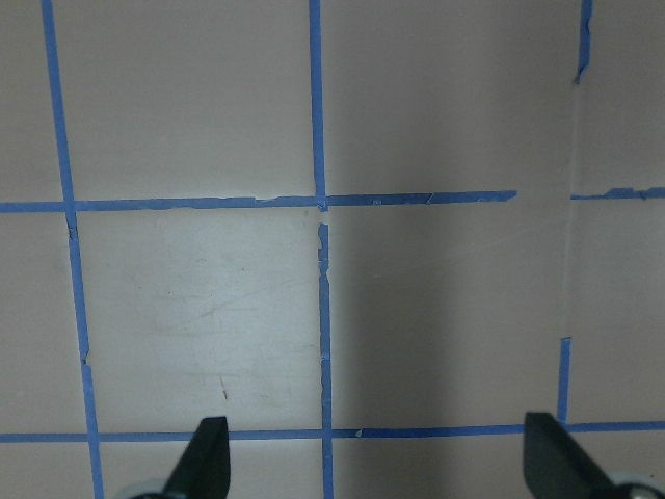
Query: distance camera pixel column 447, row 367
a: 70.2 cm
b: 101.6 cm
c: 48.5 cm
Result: c
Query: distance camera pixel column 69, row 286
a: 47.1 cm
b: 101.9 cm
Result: a
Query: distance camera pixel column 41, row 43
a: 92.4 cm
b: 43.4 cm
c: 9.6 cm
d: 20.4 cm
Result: b
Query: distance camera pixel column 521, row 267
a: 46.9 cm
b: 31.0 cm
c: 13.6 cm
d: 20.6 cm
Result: a
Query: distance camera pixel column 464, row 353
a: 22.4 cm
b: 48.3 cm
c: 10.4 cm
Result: b
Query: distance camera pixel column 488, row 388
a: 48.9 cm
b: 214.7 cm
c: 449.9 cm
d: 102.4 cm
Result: a
